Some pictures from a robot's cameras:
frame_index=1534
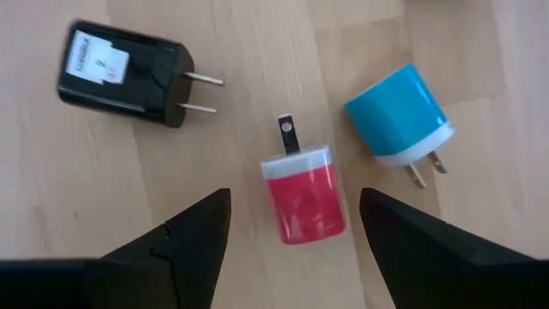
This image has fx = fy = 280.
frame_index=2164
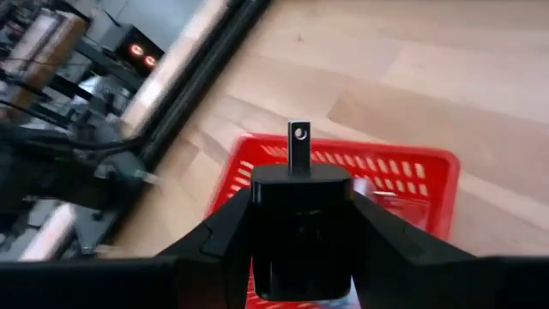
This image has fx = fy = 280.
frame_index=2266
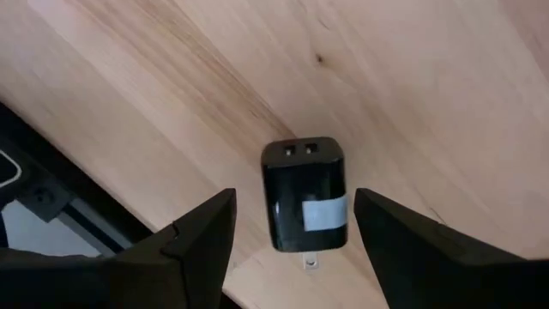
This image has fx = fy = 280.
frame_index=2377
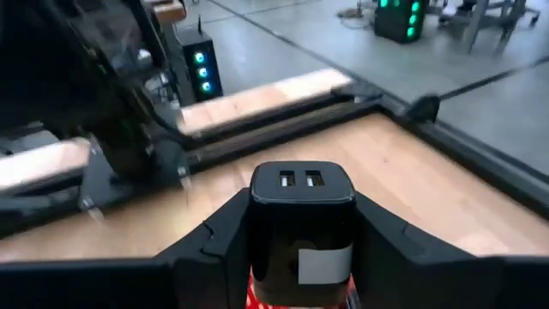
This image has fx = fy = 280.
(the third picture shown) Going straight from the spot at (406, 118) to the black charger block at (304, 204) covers 6.2 centimetres.
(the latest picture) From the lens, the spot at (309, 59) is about 272.5 centimetres away.
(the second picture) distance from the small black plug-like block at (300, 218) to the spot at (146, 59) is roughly 219.7 centimetres
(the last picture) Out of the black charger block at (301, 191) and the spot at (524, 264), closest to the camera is the spot at (524, 264).
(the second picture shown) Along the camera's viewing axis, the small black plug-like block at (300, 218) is 8.4 centimetres out.
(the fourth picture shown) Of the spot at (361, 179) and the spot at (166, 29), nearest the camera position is the spot at (361, 179).
